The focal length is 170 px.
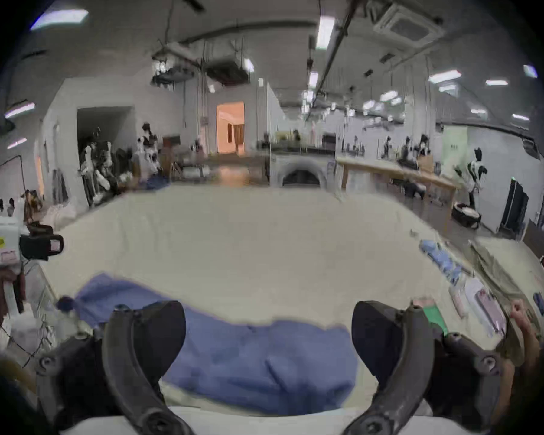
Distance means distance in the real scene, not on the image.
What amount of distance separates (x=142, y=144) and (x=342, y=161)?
3.92m

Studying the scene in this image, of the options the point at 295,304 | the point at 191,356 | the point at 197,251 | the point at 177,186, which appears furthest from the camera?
the point at 177,186

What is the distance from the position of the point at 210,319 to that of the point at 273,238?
12.61 inches

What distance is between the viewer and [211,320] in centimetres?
26.8

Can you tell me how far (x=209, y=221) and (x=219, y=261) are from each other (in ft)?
0.82

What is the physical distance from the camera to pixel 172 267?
390mm

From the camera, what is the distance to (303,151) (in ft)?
4.40

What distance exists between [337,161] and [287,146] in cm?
43.1

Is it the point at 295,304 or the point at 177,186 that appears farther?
the point at 177,186

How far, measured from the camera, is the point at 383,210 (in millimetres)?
787

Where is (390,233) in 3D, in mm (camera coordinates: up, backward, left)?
(-60, -576, -470)

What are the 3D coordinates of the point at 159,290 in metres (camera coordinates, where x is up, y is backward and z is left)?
(-0.167, -0.315, 0.256)

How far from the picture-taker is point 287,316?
0.29 metres

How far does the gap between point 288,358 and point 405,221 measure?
793mm

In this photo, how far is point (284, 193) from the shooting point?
96.5 cm

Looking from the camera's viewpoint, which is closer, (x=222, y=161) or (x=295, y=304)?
(x=295, y=304)

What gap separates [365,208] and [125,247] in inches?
41.35

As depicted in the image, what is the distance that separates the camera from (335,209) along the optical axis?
770 millimetres

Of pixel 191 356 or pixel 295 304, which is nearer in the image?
pixel 191 356

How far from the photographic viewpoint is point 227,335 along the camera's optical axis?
0.24 meters

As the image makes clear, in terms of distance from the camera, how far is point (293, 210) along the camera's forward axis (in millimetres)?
746

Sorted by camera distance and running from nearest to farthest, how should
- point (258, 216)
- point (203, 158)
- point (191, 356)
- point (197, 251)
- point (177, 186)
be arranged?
point (191, 356), point (197, 251), point (258, 216), point (177, 186), point (203, 158)

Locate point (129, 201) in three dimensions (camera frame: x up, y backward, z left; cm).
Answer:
(10.7, -83.3, 88.8)
